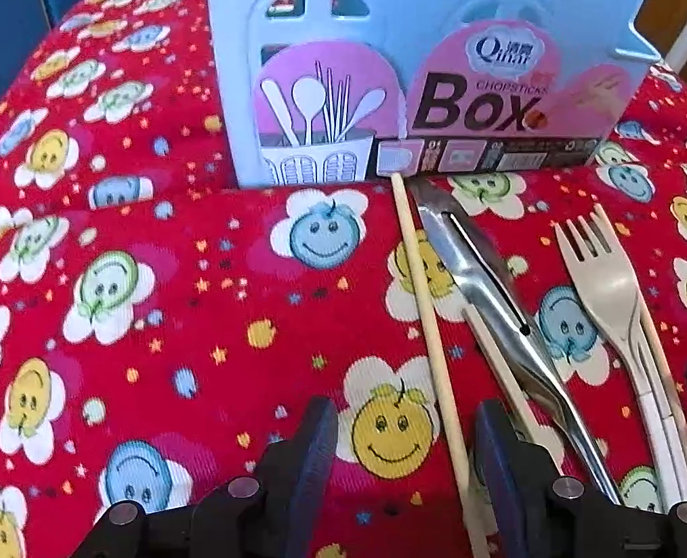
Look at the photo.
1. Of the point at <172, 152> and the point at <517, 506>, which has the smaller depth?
the point at <517, 506>
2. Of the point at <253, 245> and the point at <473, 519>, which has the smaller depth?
the point at <473, 519>
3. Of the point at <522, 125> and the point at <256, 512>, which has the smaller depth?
the point at <256, 512>
